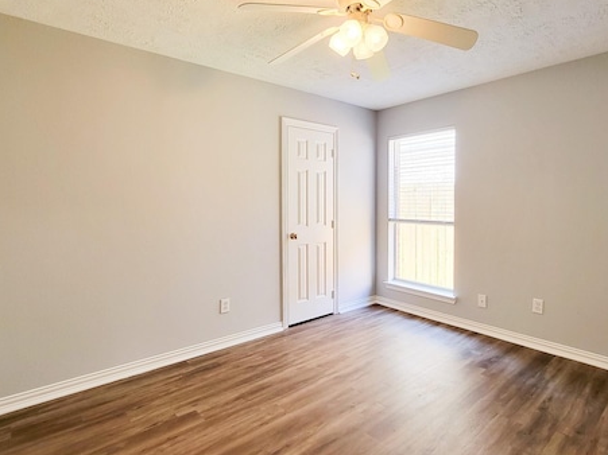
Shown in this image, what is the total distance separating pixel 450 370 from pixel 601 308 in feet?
4.25

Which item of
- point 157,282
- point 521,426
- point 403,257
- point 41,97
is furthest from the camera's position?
point 403,257

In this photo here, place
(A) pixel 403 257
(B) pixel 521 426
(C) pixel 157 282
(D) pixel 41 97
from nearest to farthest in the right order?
(B) pixel 521 426, (D) pixel 41 97, (C) pixel 157 282, (A) pixel 403 257

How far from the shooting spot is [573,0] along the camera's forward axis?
1758mm

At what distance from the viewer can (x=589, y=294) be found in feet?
8.48

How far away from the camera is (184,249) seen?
3.03 m

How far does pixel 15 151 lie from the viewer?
237cm

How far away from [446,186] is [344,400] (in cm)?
241

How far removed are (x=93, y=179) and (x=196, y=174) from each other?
2.37 ft

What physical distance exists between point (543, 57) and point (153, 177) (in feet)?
10.7

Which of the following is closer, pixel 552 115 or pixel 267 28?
pixel 267 28

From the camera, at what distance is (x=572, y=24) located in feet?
6.60

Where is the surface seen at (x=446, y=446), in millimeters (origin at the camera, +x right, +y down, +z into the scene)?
(778, 1168, 1852)

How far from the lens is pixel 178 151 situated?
2.94m

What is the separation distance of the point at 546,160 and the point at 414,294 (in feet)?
6.44

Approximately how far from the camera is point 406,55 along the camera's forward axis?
8.39 ft

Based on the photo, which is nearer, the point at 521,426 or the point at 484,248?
the point at 521,426

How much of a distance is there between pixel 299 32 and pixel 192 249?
192 centimetres

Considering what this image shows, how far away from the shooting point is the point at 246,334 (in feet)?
11.1

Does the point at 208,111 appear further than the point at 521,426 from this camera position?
Yes

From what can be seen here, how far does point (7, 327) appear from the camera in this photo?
95.1 inches

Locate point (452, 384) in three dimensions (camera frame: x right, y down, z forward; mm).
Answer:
(1075, 1116, 2441)

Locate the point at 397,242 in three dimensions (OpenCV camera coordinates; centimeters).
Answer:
(119, 18, 426)
